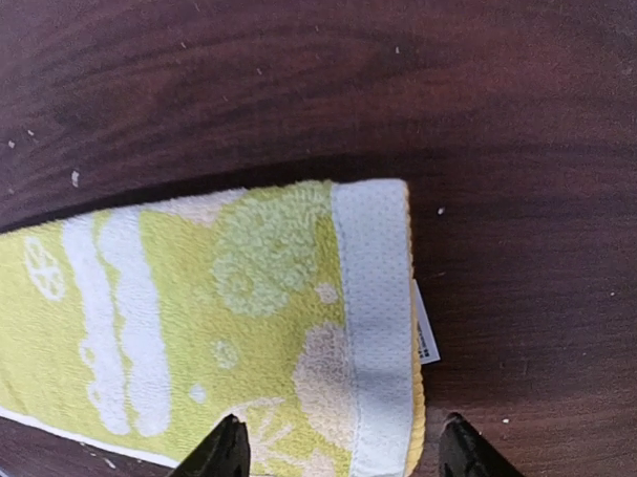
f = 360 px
<question>If the lemon towel at pixel column 153, row 320 stays put, which way does the white label at pixel column 428, row 351 go to reach it, right or left?
Options: right | left</question>
<answer>left</answer>
<question>moving the gripper 5 centimetres forward: do the fingertips end up short of the lemon towel at pixel column 153, row 320?
Options: Yes | No</question>
<answer>No</answer>
